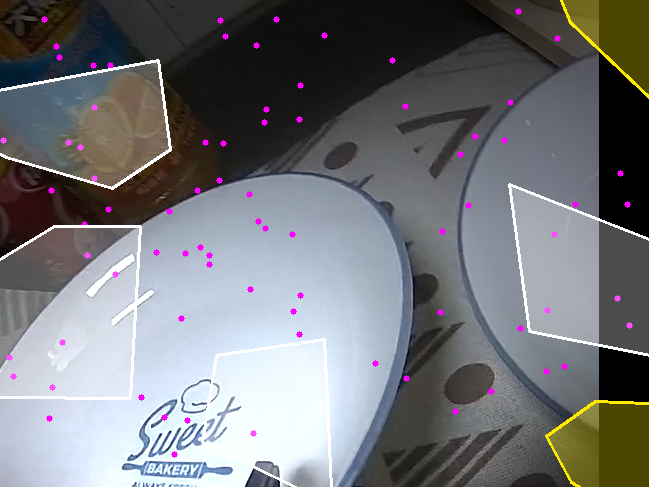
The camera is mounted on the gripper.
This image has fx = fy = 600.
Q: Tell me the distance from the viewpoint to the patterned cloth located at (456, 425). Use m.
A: 0.186 m
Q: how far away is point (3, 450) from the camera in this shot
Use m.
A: 0.201 m
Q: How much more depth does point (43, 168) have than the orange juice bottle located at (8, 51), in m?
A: 0.068 m
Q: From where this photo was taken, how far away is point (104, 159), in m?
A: 0.288 m
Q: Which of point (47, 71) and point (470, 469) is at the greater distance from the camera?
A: point (47, 71)
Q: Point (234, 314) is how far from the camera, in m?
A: 0.209 m
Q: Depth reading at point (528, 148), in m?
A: 0.210 m
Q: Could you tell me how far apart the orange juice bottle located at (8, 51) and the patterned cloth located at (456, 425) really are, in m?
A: 0.237 m
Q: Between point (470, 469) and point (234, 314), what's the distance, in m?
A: 0.095 m
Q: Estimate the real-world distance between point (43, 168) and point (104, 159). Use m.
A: 0.045 m
